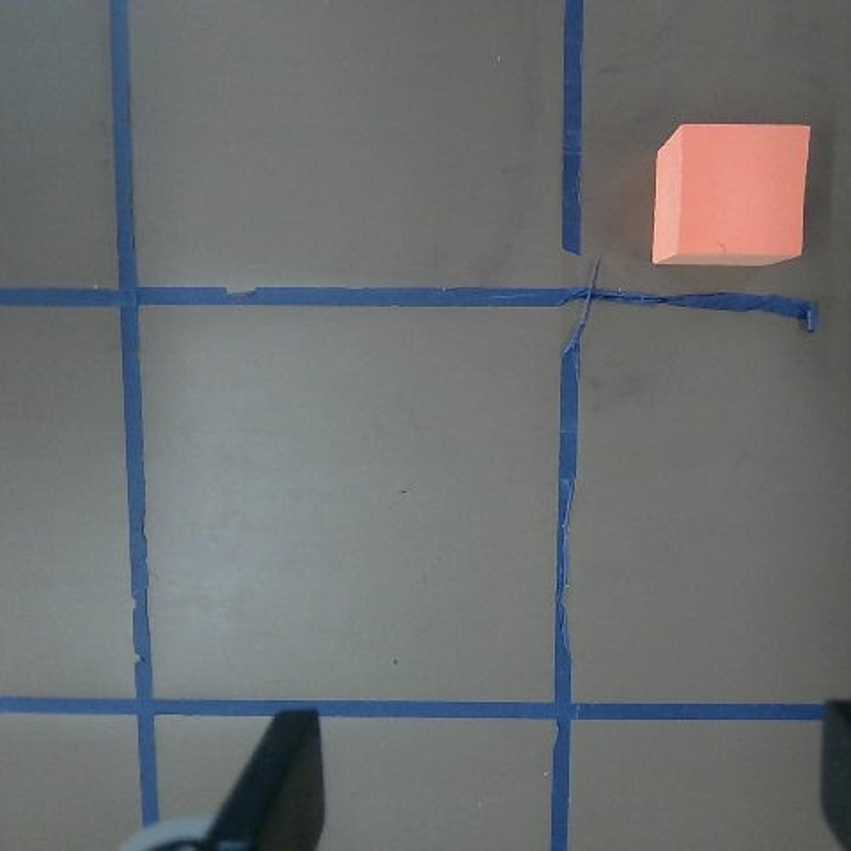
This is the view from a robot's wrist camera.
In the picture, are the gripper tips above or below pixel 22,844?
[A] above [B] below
A
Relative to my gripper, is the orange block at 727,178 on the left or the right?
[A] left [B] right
B
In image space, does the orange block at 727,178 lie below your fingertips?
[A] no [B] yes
A
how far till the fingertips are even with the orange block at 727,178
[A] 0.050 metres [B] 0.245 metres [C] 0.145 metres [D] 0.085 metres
B
